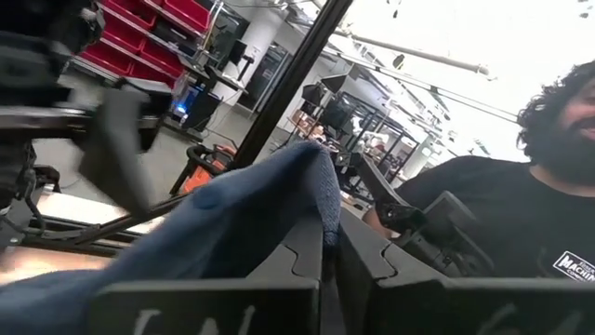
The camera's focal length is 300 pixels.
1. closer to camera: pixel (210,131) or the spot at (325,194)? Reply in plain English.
Pretty sure it's the spot at (325,194).
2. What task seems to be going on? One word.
Grasping
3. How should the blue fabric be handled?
Pinch it firmly and avoid snagging it.
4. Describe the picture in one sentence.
A gripper holds dark blue fabric in a workshop-like room, with a bearded person in a dark T-shirt at the right and red bins on a rack in the background.
